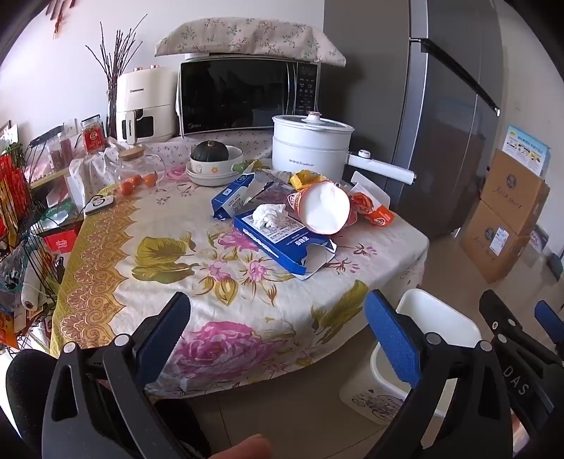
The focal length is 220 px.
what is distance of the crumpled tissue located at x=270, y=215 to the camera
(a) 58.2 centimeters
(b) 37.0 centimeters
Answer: b
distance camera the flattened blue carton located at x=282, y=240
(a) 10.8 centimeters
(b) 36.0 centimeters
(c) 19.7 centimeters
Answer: b
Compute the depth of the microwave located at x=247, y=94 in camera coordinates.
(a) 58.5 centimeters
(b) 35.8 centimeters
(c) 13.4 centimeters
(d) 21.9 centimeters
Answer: a
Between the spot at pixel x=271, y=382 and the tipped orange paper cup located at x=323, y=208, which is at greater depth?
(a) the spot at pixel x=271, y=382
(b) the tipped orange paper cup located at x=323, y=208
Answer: a
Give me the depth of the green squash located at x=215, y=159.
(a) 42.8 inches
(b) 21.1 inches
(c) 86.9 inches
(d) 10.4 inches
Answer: b
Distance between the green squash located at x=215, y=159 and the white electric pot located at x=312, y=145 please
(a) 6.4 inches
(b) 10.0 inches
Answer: b
